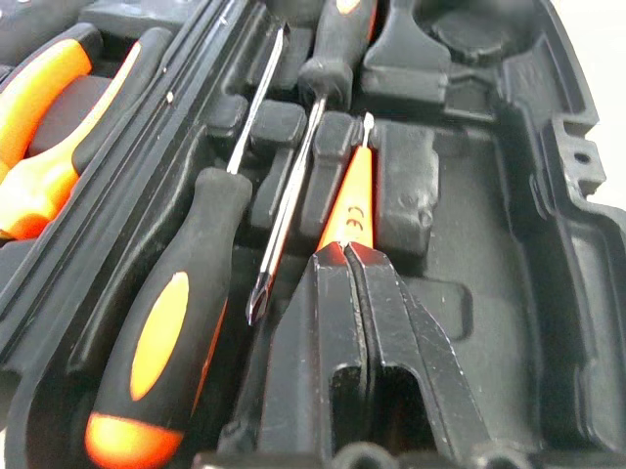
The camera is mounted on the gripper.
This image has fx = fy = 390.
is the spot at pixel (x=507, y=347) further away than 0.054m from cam Yes.
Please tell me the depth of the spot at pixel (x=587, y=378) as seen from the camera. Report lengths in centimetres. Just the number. 9.4
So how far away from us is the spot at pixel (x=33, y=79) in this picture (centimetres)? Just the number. 14.6
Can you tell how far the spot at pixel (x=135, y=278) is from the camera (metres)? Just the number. 0.110
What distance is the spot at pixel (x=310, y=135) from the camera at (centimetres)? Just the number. 14.0
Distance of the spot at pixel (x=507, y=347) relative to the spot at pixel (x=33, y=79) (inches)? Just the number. 7.5
